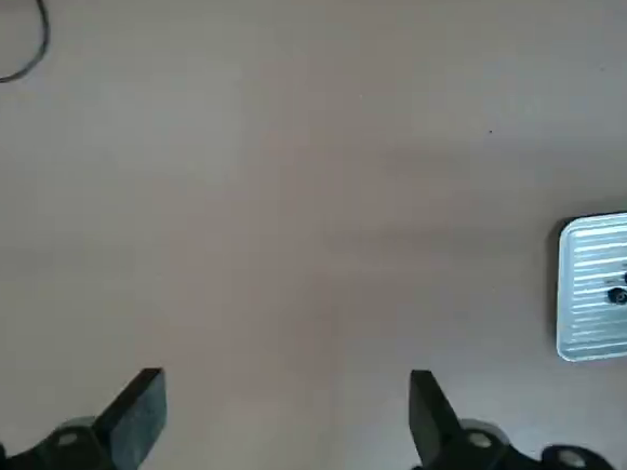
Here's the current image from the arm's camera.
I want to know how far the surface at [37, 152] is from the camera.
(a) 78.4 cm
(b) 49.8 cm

(b) 49.8 cm

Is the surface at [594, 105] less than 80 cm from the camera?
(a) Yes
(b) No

(a) Yes

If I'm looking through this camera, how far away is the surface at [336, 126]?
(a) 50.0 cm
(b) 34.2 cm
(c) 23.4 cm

(a) 50.0 cm

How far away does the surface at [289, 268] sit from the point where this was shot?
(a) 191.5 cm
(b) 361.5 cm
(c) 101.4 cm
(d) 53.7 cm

(d) 53.7 cm

